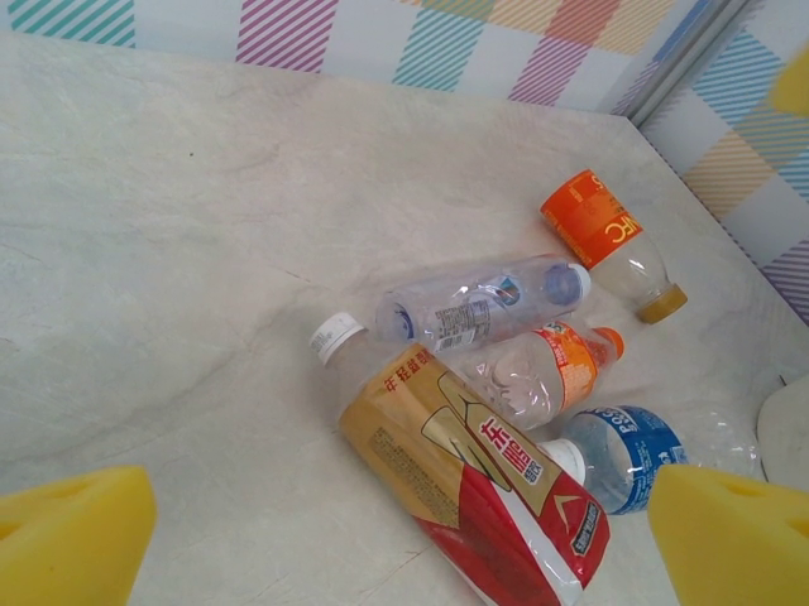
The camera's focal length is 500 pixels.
(1) If the blue-labelled bottle at [626, 455] were knocked directly away from the tan-and-red labelled bottle at [474, 486], would it slide toward the left or right edge of the picture?
Solution: right
(2) To tow the blue-labelled bottle at [626, 455] farther from the tan-and-red labelled bottle at [474, 486], which way should the robot drag it, left or right?
Solution: right
(3) If this photo were turned upside down, which would then appear higher in it: the orange-capped bottle at [544, 373] or the tan-and-red labelled bottle at [474, 486]?
Solution: the tan-and-red labelled bottle
(4) Is it false that the orange-capped bottle at [544, 373] sits right of the photo's centre?
Solution: no
(5) In pixel coordinates where y counts downward from the top row, which of the tan-and-red labelled bottle at [474, 486] or the orange-capped bottle at [544, 373] has the larger y value?
Solution: the tan-and-red labelled bottle
